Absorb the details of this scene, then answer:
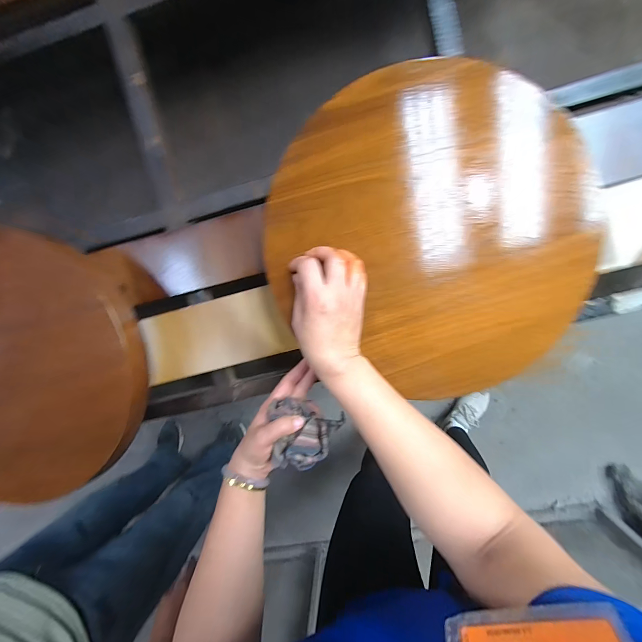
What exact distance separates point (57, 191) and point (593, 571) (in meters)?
1.949

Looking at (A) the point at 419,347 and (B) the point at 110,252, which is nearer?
(A) the point at 419,347

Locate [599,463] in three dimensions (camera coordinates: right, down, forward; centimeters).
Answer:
(105.3, 54.1, 115.9)

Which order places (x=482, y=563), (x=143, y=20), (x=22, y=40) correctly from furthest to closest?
(x=143, y=20) → (x=22, y=40) → (x=482, y=563)

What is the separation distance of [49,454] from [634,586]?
5.176 feet

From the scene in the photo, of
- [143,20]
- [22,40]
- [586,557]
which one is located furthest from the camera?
[586,557]

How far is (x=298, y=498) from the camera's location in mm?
1347

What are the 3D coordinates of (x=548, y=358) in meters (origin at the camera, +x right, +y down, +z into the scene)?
(0.853, 0.140, 1.145)

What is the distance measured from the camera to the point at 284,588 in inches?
44.63

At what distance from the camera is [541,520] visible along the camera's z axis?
1.175 meters

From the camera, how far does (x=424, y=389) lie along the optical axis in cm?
40.9

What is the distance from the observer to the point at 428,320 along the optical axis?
15.53 inches

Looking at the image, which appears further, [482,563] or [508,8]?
[508,8]

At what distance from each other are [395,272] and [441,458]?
217 mm

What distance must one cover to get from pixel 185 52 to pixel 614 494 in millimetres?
1896

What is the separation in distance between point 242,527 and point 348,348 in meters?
0.264

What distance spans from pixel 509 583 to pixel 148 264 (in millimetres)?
596

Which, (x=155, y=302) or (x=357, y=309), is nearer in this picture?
(x=357, y=309)

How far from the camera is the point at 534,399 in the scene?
116.6cm

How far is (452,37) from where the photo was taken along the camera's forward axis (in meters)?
0.449

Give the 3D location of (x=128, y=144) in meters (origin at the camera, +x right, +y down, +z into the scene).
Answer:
(-0.446, -0.408, 0.709)

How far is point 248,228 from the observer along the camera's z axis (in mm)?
508

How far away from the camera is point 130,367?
443 millimetres
